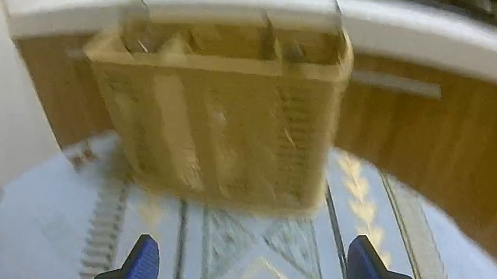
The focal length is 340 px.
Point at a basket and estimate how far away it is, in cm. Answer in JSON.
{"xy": [222, 111], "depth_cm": 22.7}
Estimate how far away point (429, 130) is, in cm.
49.0
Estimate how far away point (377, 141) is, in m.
0.531
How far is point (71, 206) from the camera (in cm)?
30.7
